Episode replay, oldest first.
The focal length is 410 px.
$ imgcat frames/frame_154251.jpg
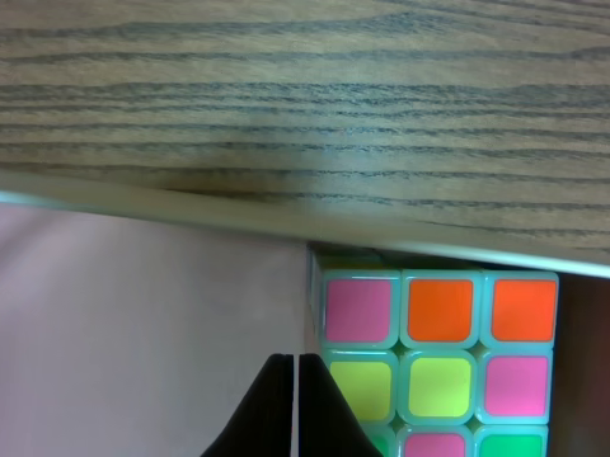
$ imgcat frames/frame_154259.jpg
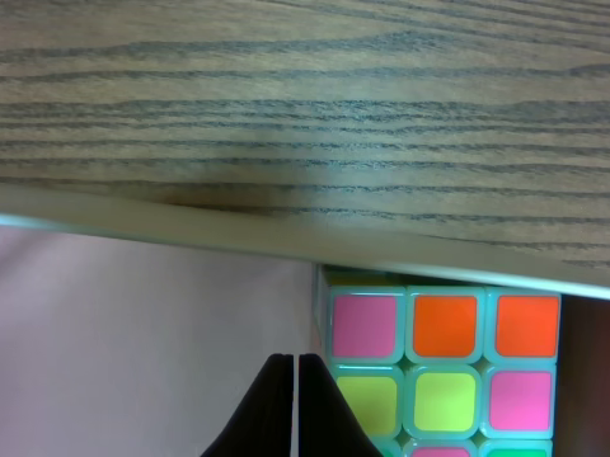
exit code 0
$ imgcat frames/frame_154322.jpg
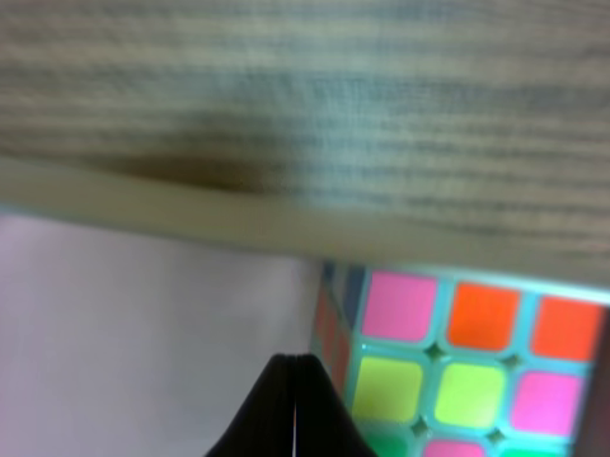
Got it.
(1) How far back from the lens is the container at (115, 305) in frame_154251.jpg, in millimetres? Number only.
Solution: 147
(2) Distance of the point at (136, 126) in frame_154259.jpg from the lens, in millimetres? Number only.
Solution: 147
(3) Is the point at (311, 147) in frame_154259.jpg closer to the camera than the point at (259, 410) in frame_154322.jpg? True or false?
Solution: false
